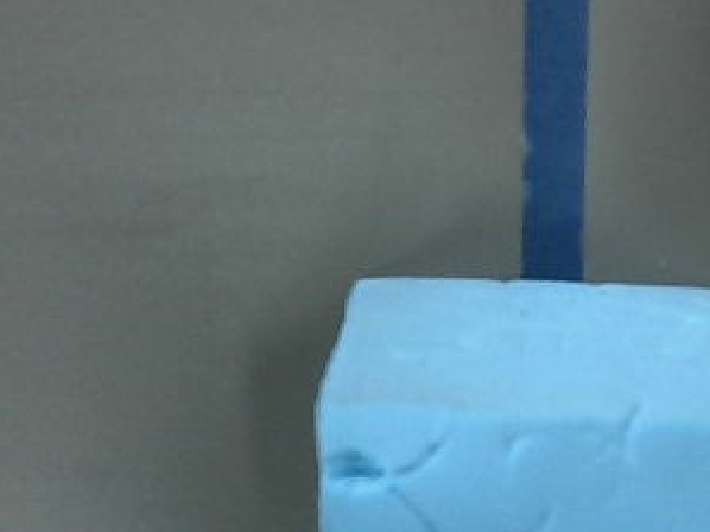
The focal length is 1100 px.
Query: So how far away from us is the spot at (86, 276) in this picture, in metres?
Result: 0.183 meters or so.
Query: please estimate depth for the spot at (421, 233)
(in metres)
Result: Around 0.176 meters.
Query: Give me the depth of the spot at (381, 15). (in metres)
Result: I'd estimate 0.169 meters.
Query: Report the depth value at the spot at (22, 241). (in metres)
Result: It's 0.183 meters away.
